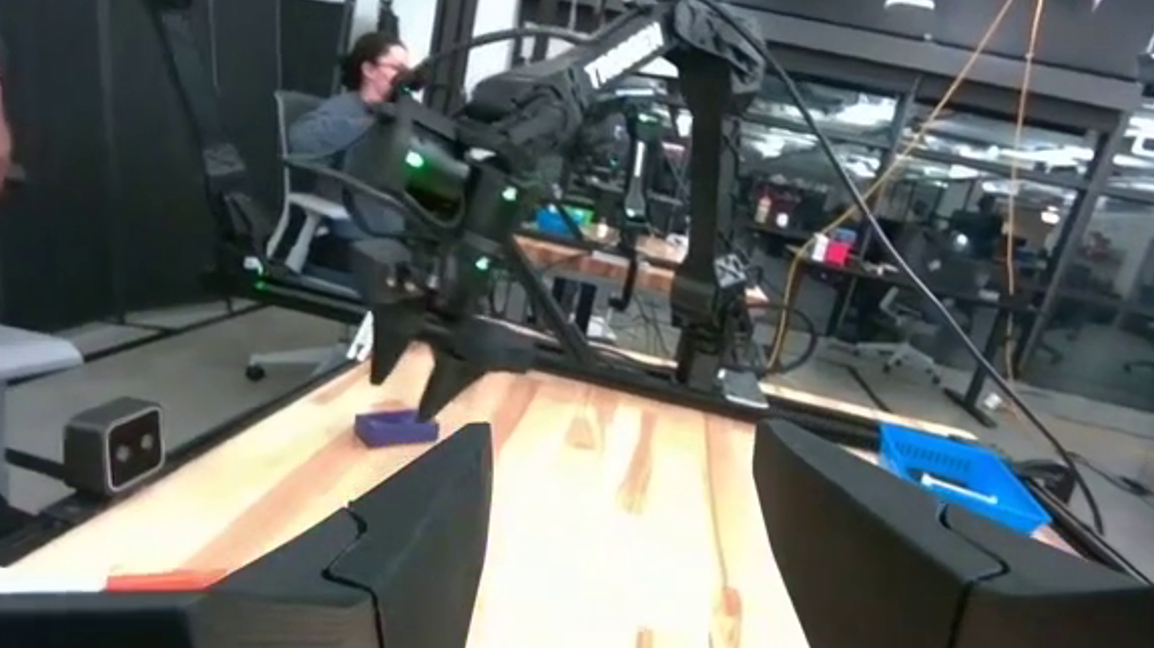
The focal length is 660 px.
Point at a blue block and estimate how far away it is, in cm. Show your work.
Location: (386, 428)
Opposite edges: (355, 431), (436, 424)
Size in the image = sqrt((436 - 355)**2 + (431 - 424)**2) = 81 px
Real size ~ 6.4 cm
Depth = focal length * real size / size in the image = 660 * 6.4 / 81 = 52.1 cm
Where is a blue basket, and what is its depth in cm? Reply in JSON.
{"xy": [956, 470], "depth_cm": 65.6}
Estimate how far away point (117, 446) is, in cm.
37.8
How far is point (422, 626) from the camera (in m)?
0.072
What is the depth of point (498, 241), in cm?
50.2
